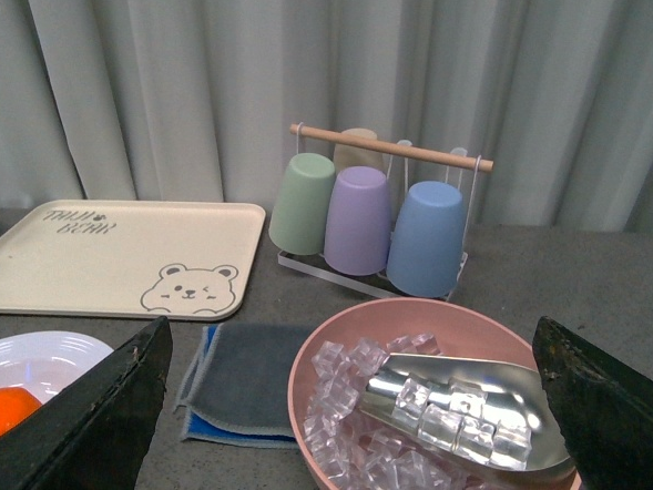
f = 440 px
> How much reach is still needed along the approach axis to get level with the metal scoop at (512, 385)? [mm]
137 millimetres
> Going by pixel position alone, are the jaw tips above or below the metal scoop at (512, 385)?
above
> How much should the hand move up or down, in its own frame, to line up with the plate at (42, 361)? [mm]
down: 258 millimetres
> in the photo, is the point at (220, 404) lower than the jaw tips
yes
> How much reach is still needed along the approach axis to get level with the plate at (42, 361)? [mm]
229 millimetres
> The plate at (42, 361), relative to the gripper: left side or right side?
left
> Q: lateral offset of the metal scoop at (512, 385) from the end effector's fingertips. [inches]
right: 5.4 inches
